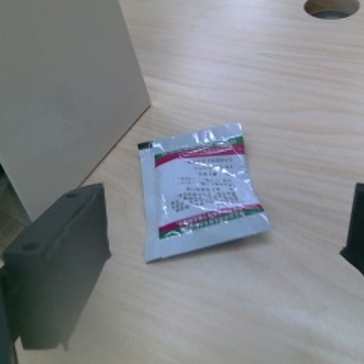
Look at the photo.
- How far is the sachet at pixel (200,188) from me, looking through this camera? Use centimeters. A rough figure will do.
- 19 cm
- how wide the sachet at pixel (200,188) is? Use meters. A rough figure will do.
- 0.07 m
